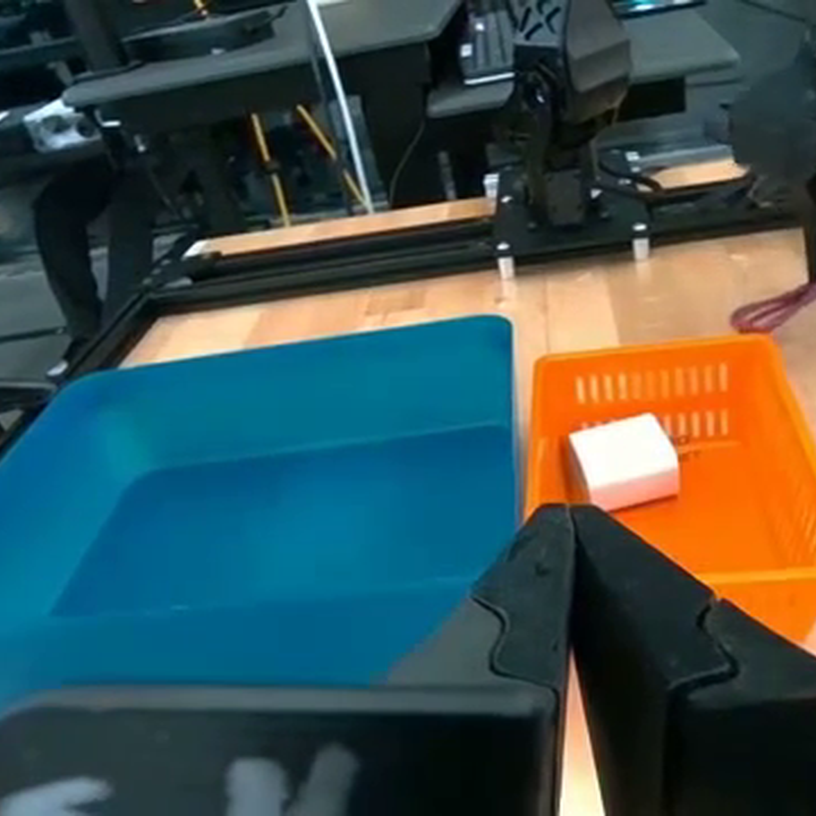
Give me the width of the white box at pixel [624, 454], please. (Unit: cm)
5
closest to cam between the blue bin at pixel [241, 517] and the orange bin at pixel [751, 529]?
orange bin
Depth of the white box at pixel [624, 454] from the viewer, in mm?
341
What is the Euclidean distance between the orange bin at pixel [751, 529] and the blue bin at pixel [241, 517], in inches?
10
